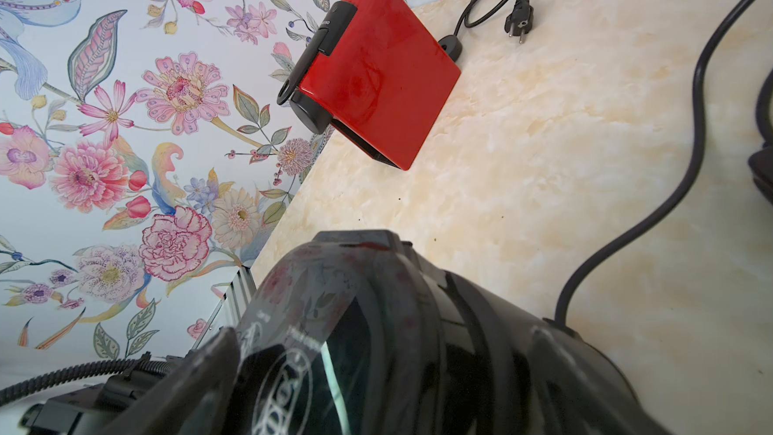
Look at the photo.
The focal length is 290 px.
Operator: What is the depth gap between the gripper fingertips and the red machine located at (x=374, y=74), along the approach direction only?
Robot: ~0.361 meters
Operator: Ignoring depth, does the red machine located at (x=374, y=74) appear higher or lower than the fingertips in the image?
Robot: Higher
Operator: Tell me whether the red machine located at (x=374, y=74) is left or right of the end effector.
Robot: Left
